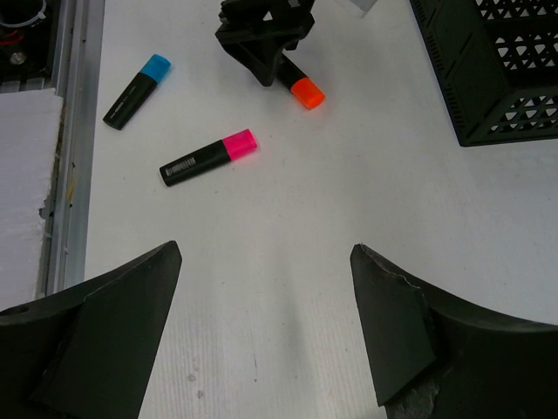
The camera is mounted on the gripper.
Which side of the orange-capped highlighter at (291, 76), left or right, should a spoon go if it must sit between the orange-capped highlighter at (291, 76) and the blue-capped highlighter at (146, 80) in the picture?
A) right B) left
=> B
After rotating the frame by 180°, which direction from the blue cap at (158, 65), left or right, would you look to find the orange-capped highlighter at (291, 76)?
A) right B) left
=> B
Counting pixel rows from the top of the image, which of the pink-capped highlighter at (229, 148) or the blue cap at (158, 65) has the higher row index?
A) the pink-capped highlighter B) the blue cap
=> A
